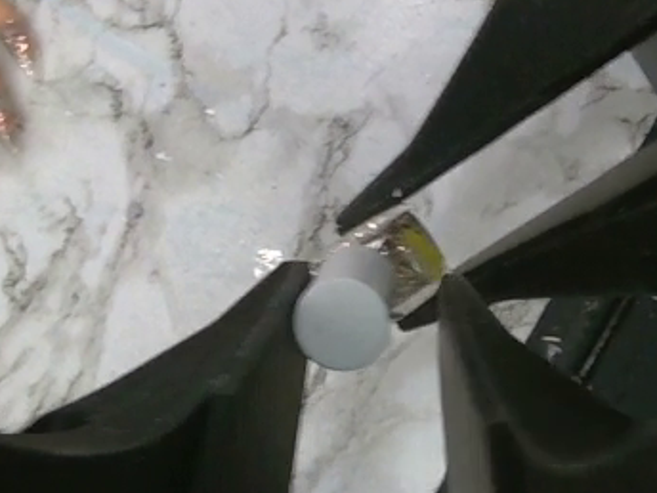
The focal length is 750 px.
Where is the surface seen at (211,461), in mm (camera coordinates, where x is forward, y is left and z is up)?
(84, 12, -23)

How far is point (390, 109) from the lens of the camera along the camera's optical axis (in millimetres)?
317

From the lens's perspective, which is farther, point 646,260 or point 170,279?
point 170,279

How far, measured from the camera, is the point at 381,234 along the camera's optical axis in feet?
0.509

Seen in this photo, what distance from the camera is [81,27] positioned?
1.089 feet

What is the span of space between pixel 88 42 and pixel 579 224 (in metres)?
0.268

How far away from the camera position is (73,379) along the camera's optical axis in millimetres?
335

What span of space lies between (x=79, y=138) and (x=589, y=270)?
0.261 meters

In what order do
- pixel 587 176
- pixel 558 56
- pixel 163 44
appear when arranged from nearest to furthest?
pixel 558 56 → pixel 587 176 → pixel 163 44

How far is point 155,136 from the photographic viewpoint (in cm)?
32.9

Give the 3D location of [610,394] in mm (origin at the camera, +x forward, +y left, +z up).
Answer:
(312, -120, -63)

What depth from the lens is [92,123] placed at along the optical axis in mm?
332

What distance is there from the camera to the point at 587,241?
0.124 meters

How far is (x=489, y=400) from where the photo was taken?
0.083 m

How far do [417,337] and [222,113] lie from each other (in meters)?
0.127

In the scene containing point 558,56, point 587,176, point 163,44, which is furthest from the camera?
point 163,44

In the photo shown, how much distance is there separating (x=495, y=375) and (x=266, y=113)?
24.9 centimetres

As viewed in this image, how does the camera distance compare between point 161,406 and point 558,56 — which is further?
point 558,56

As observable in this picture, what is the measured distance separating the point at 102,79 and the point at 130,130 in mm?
26

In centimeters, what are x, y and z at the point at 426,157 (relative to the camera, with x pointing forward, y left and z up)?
(14.4, -1.9, 1.7)

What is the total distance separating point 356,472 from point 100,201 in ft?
0.523

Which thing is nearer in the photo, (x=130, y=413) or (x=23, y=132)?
(x=130, y=413)

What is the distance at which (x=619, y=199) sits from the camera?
0.397ft
